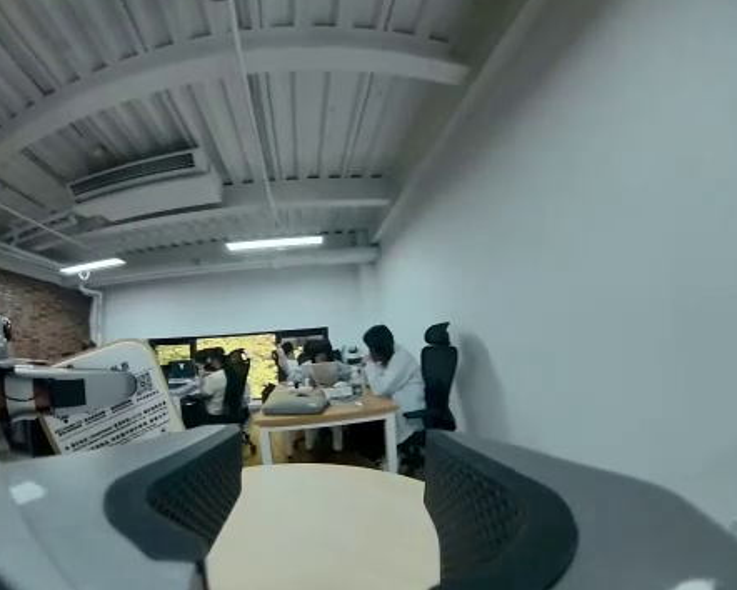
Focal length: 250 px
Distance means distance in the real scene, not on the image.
For the log: distance between point column 399, row 170 and point column 324, row 357? Roughly is fine. Say it as you would aloud.
One hundred ninety-nine centimetres.
What's the straight distance from point column 302, row 395 over to point column 556, row 309? Roughly is fine. Say it as you would aloud.
One hundred fifty-two centimetres.
How far apart, point to point, are point column 184, row 137 and point column 371, row 104? Roughly is fine. Say it as you would aloud.
One hundred fifty-six centimetres.
What's the range from the camera to point column 399, row 170? Roughly is fine. Say it as you would aloud.
Two hundred forty-six centimetres.
What's the range from the camera to point column 556, row 309? Roughly is fine. Say it as you would aloud.
One hundred eleven centimetres.
Of point column 324, row 357 and point column 371, row 104, which one is farther from the camera?
Point column 324, row 357.
How far does point column 394, row 392 lie from the point of view of this shot? Roughly is fine. Say it as you would aloud.
One hundred fifty-seven centimetres.
